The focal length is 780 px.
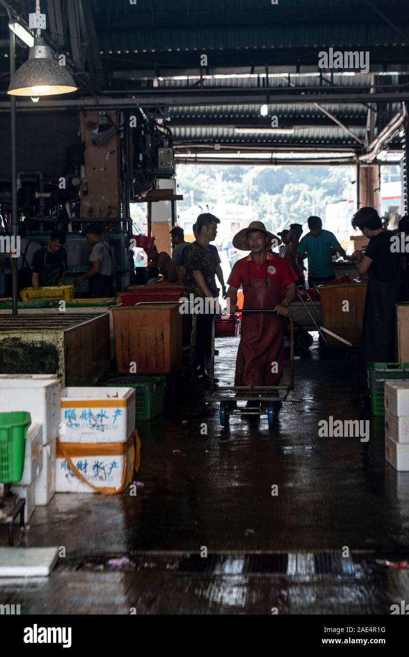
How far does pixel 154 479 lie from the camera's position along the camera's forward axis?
18.6ft

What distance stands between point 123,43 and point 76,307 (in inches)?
255

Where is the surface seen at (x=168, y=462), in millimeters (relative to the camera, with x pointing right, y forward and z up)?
(-281, 6129, -1054)

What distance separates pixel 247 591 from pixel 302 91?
1283 cm

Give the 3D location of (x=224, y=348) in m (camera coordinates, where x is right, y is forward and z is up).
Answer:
(0.36, 14.23, -0.36)

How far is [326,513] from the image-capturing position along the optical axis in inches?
191

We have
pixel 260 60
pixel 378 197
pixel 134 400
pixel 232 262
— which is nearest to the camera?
pixel 134 400

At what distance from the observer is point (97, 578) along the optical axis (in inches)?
155

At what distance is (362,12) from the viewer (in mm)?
13070

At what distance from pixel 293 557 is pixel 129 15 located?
1142 cm

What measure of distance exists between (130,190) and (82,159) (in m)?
1.07

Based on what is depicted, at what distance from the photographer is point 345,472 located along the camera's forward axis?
19.0ft

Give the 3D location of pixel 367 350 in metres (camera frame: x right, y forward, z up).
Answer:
(1.68, 8.02, -0.23)

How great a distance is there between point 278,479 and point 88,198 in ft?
32.6

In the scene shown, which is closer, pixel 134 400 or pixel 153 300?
pixel 134 400

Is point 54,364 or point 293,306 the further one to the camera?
point 293,306

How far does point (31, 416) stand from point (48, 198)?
9.99 meters

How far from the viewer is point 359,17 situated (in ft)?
43.1

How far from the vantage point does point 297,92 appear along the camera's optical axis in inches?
623

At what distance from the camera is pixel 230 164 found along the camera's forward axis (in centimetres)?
2438

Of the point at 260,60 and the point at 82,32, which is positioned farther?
the point at 260,60

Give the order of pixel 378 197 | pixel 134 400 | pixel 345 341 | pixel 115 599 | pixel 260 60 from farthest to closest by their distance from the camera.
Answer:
pixel 378 197, pixel 260 60, pixel 345 341, pixel 134 400, pixel 115 599

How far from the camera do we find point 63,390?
566cm
